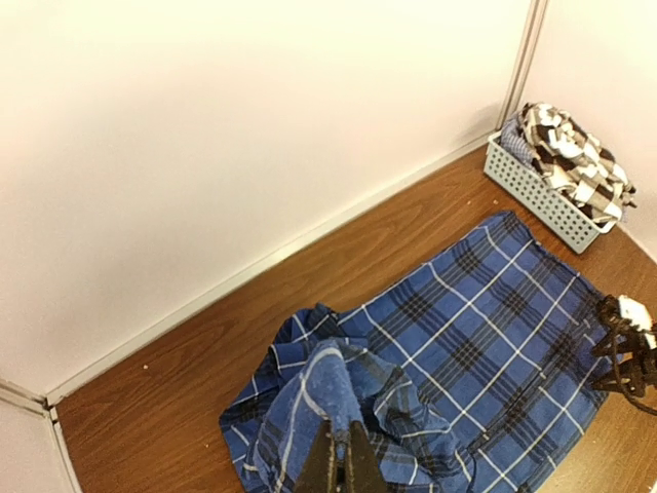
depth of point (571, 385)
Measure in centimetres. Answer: Depth: 39 cm.
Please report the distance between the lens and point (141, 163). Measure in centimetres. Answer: About 34 cm from the camera.
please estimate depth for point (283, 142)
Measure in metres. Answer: Roughly 0.45 m.
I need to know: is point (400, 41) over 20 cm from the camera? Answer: yes
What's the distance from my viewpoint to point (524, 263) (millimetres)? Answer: 536 mm.
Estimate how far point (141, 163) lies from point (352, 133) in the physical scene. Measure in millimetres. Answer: Close to 312 mm.
